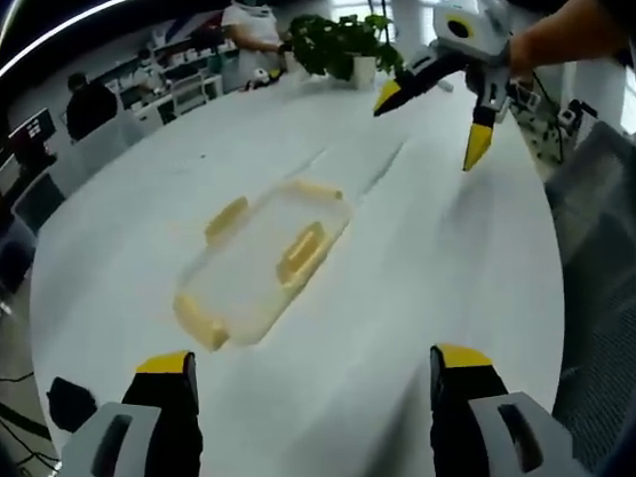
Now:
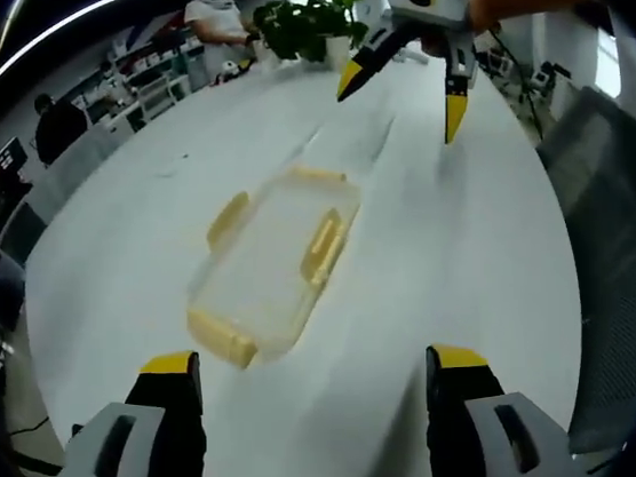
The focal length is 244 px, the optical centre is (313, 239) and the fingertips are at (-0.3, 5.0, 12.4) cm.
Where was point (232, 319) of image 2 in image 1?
[212, 308]
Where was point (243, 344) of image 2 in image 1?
[214, 329]
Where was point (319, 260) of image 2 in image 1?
[296, 267]
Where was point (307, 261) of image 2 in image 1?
[283, 266]
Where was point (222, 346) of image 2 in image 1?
[198, 329]
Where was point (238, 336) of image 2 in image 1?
[212, 322]
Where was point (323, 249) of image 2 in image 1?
[300, 258]
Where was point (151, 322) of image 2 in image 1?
[143, 300]
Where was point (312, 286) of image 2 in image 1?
[286, 289]
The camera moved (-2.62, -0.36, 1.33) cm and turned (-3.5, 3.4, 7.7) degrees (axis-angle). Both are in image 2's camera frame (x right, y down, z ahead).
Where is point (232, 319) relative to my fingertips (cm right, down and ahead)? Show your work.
In image 1: (212, 308)
Lens distortion: too large to triangulate
Depth by eye ≈ 17.5 cm
Right of the camera ≈ -6.3 cm
Down from the camera ≈ 6.2 cm
Offset = (right, down, depth) − fingertips = (-6.3, 6.2, 17.5) − (-0.3, 5.0, 12.4) = (-6.0, 1.2, 5.1) cm
Is that point where the fingertips would close? no
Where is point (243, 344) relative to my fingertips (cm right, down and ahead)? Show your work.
In image 1: (214, 329)
Lens distortion: too large to triangulate
Depth by eye ≈ 14.7 cm
Right of the camera ≈ -4.7 cm
Down from the camera ≈ 7.0 cm
Offset = (right, down, depth) − fingertips = (-4.7, 7.0, 14.7) − (-0.3, 5.0, 12.4) = (-4.4, 2.0, 2.3) cm
Is that point where the fingertips would close? no
